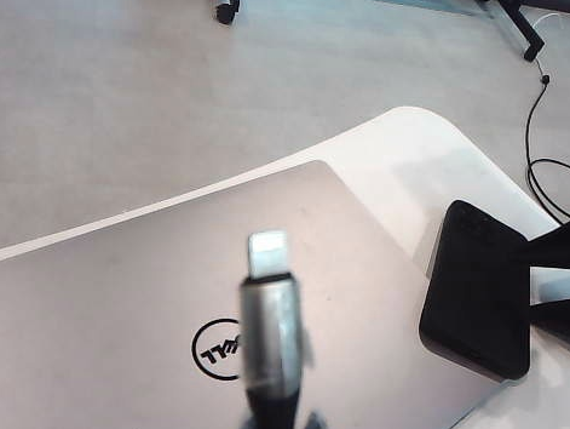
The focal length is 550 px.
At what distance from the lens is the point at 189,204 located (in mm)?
402

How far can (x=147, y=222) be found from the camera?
38.3cm

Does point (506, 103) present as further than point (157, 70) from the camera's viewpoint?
Yes

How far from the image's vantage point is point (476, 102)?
1894 millimetres

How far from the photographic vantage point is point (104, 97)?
1.48 metres

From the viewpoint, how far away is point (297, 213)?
419 mm

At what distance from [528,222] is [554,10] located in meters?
2.57

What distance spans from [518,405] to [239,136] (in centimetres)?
120.9

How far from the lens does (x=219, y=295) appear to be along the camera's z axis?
14.10 inches

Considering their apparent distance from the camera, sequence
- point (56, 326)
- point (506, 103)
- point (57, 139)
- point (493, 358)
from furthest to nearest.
1. point (506, 103)
2. point (57, 139)
3. point (493, 358)
4. point (56, 326)

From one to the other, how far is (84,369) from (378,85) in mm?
1646

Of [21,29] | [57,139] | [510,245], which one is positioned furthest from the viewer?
[21,29]

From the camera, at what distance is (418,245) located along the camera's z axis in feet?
1.49

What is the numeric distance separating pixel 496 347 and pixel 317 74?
1.51 meters

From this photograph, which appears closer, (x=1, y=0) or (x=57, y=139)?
(x=57, y=139)

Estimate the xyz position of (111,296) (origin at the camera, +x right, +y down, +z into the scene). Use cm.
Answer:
(-10.3, 4.9, 34.2)

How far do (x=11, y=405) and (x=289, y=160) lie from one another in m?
0.28

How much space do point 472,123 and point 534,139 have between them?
23.0 centimetres

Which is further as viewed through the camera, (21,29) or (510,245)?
(21,29)

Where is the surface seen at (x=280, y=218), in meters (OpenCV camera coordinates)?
(-0.004, 0.003, 0.413)

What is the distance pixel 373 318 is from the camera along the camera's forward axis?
0.37 metres

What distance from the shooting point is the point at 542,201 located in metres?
1.61

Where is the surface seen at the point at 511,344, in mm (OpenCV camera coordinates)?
(160, 92, 378)
